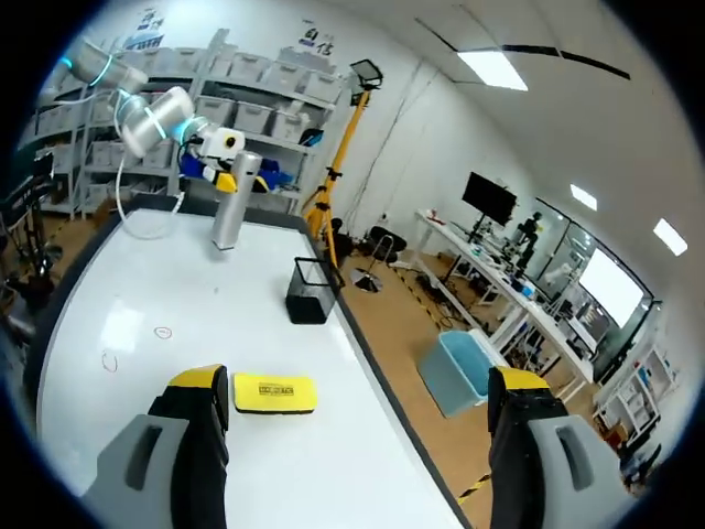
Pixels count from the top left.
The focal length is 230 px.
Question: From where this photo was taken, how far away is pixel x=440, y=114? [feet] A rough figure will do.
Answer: Its depth is about 8 feet.

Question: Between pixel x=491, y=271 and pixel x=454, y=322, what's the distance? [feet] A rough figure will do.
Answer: Around 3 feet.

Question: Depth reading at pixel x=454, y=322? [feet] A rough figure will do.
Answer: Looks like 8 feet.

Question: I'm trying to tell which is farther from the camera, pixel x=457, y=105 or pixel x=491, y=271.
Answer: The farther one is pixel x=457, y=105.

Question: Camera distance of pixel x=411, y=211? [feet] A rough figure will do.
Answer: Maybe 10 feet.

